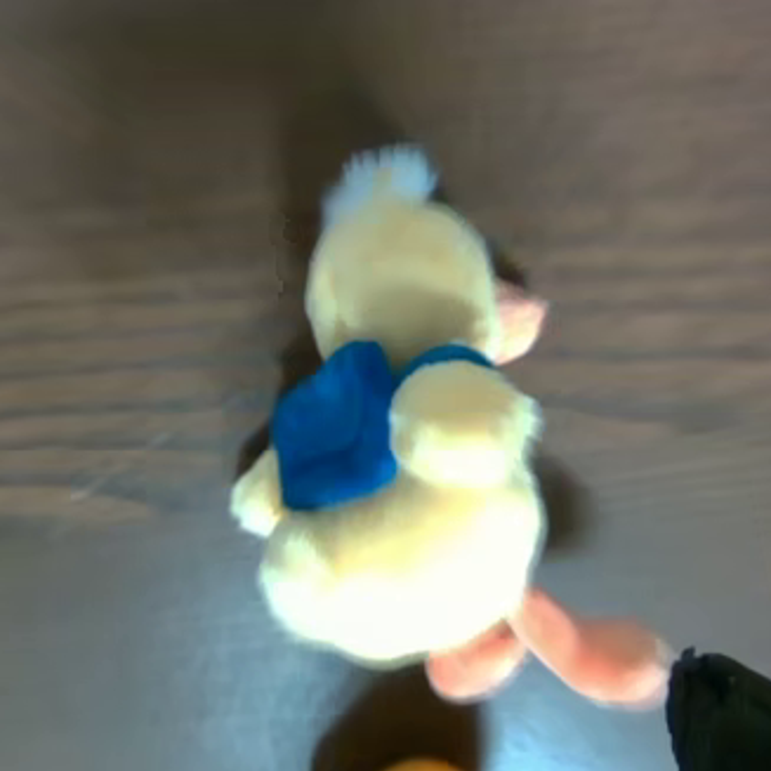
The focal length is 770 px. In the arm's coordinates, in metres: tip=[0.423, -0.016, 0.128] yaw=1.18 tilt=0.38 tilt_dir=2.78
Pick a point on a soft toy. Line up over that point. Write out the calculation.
Soft toy: at (387, 501)
Spot straight below the gripper: (301, 540)
Gap right in the picture ≈ 0.020 m
Gap up in the picture ≈ 0.009 m
Picture right, in the arm's axes = (cos(yaw), sin(yaw)) = (cos(1.18), sin(1.18)) = (0.381, 0.925)
Picture up, in the arm's axes = (-sin(yaw), cos(yaw)) = (-0.925, 0.381)
Move = gap right · picture right + gap up · picture up = 0.020 · (0.381, 0.925) + 0.009 · (-0.925, 0.381) = (-0.001, 0.022) m
New position = tip + move = (0.423, -0.016) + (-0.001, 0.022) = (0.422, 0.006) m
Length of the move = √((-0.001)² + 0.022²) = 0.022 m
Lined up to begin with (within 0.02 m)? 0.022 ≥ 0.02, so no
